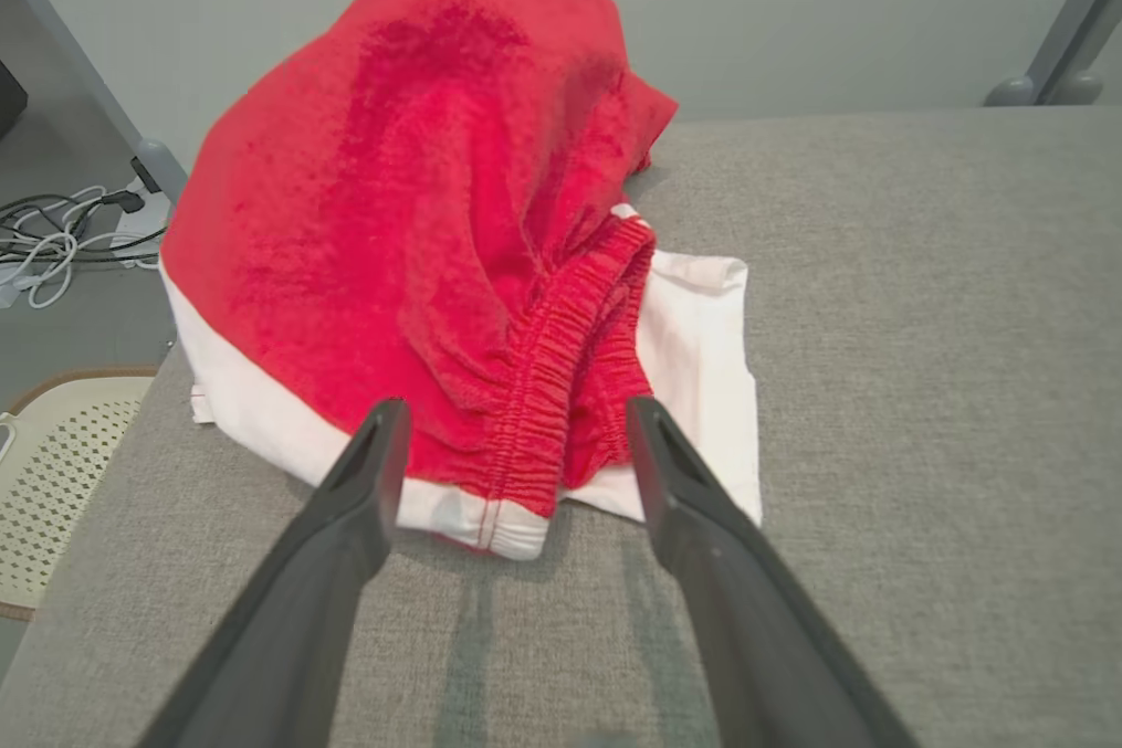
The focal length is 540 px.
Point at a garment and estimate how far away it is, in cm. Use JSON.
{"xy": [410, 241], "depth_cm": 15.1}
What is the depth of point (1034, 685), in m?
0.13
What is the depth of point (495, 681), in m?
0.15
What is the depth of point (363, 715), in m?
0.15
